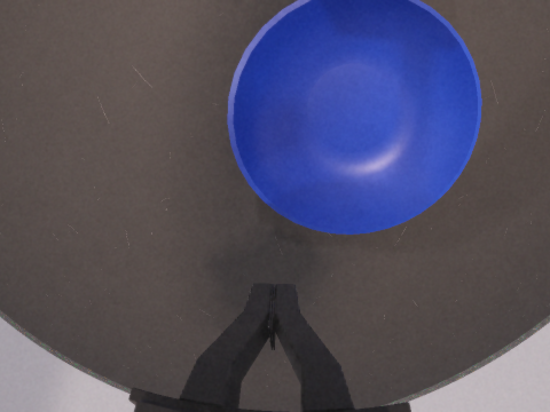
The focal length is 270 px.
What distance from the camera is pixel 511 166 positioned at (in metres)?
0.179

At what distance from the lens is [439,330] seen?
343mm

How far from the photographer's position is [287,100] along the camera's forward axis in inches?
6.15

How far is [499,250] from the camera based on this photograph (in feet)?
0.789

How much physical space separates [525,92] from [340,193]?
0.189m

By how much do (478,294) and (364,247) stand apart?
0.235m

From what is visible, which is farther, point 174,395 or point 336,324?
point 174,395

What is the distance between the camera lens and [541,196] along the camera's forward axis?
0.639 ft

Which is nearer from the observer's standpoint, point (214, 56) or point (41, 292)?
point (214, 56)

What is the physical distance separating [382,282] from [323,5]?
258mm

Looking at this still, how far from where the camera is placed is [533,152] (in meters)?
0.168

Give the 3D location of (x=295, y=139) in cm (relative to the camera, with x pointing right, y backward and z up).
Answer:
(1.3, -17.1, 4.4)

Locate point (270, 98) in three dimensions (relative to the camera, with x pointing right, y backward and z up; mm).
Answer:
(-3, -149, 63)

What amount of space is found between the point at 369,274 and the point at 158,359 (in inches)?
15.95

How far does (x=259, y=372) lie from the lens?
1.345 ft

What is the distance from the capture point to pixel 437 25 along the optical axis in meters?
0.099

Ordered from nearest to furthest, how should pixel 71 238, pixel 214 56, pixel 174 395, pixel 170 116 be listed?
pixel 214 56
pixel 170 116
pixel 71 238
pixel 174 395
